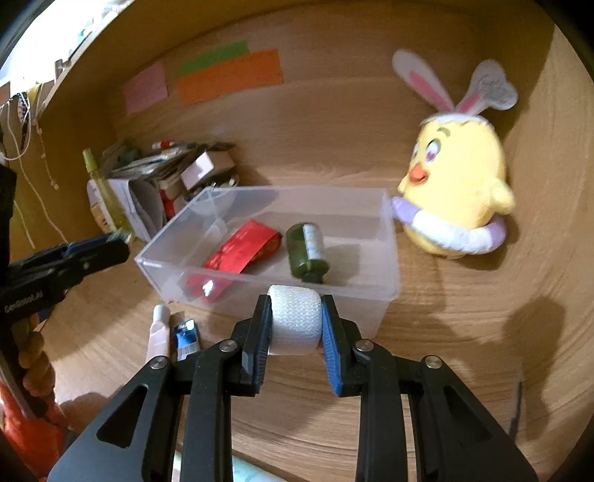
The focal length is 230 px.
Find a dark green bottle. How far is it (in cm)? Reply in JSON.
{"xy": [308, 252], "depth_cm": 23.0}
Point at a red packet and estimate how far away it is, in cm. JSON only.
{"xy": [241, 248], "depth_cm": 28.6}
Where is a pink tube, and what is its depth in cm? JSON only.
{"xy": [158, 332], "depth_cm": 20.3}
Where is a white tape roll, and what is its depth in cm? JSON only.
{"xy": [295, 321], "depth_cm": 10.5}
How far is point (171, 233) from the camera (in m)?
0.260
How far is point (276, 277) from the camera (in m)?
0.272
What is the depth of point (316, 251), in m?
0.233
